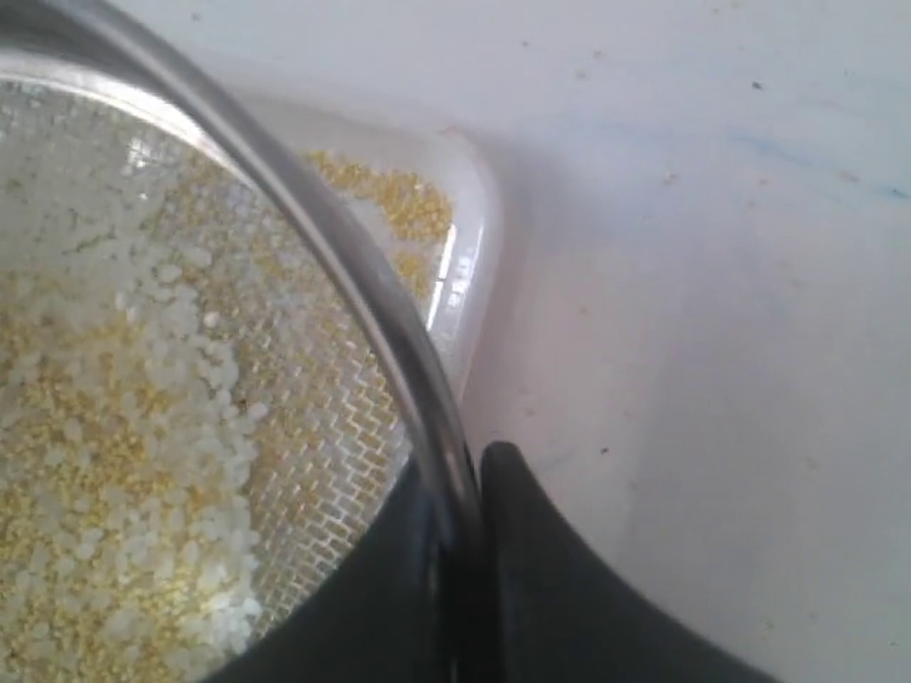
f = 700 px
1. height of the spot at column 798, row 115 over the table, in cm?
About 0.0 cm
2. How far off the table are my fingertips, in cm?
About 7.9 cm
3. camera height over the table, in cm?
About 19.8 cm
